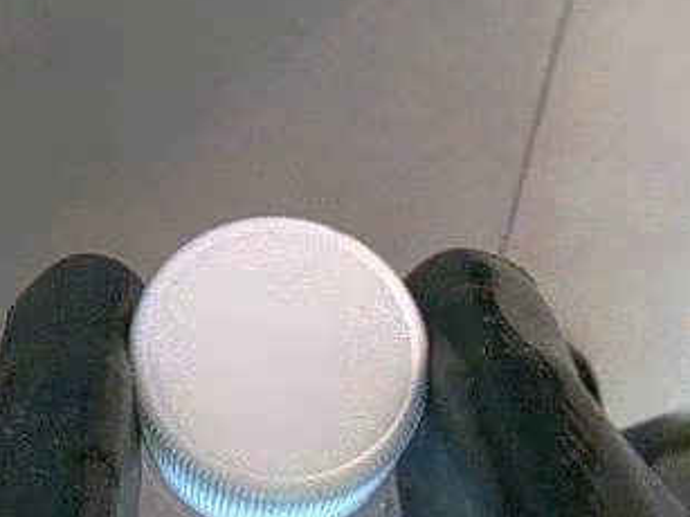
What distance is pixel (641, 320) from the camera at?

64.4 cm

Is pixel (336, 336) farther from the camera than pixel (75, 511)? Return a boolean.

true

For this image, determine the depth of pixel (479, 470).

7.3 cm

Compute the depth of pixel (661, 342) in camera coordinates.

64.5 cm

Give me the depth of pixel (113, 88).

66.0 cm

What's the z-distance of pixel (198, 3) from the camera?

65.1 cm

